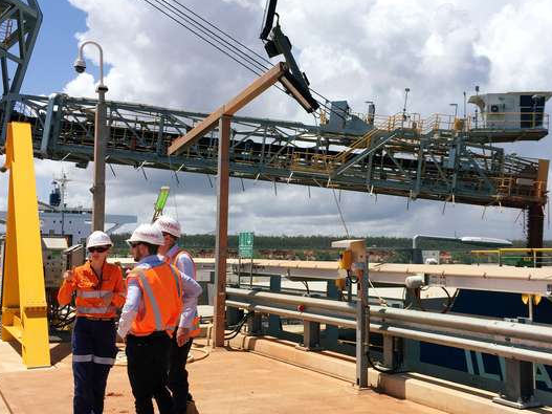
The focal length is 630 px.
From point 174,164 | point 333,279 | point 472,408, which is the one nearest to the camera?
point 472,408

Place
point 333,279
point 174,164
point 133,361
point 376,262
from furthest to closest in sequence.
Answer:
point 174,164 > point 376,262 > point 333,279 > point 133,361

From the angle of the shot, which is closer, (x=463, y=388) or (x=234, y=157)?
(x=463, y=388)

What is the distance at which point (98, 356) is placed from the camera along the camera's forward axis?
6.07 m

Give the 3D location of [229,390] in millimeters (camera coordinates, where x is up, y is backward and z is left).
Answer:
(-2136, -7424, 529)

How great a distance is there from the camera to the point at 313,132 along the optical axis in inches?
1420

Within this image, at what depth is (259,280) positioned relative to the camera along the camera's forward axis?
105 ft

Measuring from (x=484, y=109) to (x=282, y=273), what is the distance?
2101 centimetres

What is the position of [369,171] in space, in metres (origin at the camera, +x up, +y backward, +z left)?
(2.07, -36.23, -5.43)

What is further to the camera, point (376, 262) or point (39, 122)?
point (39, 122)

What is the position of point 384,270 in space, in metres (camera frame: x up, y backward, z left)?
(-2.08, -20.27, -3.55)

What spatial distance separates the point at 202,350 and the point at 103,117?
15.5ft

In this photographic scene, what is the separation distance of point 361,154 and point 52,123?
1684 centimetres

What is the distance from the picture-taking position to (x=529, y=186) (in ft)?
125

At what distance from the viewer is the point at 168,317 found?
4.97 metres

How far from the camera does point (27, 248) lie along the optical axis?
10558 mm

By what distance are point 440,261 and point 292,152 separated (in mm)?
13503

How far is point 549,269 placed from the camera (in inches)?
730

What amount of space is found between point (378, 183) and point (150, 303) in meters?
32.7

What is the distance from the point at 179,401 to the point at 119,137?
1296 inches

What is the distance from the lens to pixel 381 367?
23.8 feet

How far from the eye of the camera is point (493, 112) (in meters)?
37.7

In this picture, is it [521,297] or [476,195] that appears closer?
[521,297]
